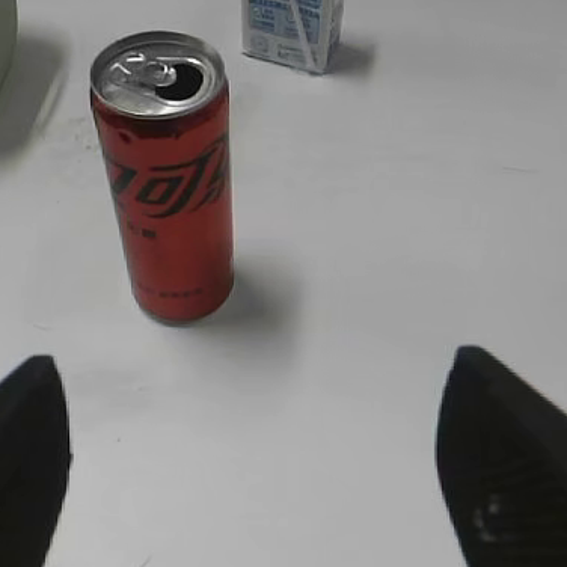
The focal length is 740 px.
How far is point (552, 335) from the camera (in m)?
0.369
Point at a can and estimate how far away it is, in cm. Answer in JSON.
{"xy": [160, 85], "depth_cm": 27.9}
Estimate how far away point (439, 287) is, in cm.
38.8
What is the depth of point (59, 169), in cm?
44.7
